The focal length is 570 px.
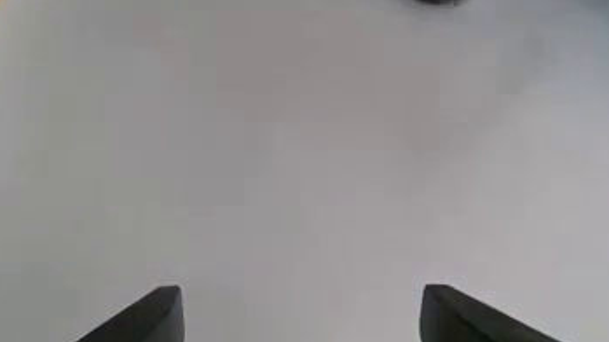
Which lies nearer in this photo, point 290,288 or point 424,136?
point 290,288

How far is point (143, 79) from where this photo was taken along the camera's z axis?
301 mm

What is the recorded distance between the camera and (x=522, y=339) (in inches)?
3.28

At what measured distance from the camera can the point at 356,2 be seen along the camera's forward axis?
1.076 ft

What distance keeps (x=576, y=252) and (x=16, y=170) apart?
0.293 m

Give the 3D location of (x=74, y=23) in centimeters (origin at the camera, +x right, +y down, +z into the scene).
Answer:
(-12.5, -8.0, 30.5)

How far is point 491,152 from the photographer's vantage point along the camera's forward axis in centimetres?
31.5

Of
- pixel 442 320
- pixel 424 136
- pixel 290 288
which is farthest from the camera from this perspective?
pixel 424 136

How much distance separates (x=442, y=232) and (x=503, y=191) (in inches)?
1.61

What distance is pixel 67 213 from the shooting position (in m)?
0.278

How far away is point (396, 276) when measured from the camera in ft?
0.956

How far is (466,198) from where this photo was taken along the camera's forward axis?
307 millimetres

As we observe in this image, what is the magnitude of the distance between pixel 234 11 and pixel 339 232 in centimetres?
13.4

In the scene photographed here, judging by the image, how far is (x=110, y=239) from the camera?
0.911 ft

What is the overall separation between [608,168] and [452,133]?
0.282 feet

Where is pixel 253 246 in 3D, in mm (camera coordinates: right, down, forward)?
(-26, 39, 286)

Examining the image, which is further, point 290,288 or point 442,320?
point 290,288

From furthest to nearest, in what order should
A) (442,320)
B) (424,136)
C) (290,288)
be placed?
(424,136)
(290,288)
(442,320)

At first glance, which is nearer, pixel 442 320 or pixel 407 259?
pixel 442 320

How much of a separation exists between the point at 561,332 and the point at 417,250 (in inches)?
3.27

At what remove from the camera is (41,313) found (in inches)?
10.40

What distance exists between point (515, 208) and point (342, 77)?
0.114 m

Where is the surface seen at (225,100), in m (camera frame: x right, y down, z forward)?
(-0.042, -0.037, 0.304)
